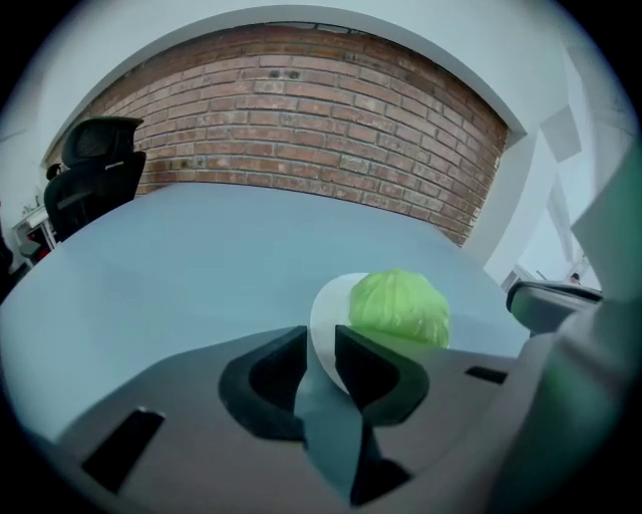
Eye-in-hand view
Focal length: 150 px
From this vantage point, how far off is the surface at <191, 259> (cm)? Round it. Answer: About 17 cm.
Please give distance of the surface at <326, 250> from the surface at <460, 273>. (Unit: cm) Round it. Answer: They're about 34 cm apart.
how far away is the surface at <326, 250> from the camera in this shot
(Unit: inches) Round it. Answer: Maybe 10 in.
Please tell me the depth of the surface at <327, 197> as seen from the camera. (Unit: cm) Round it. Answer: 58 cm.
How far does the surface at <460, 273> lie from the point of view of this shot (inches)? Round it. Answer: The depth is 11 in.
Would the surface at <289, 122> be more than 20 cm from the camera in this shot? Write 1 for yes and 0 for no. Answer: 1
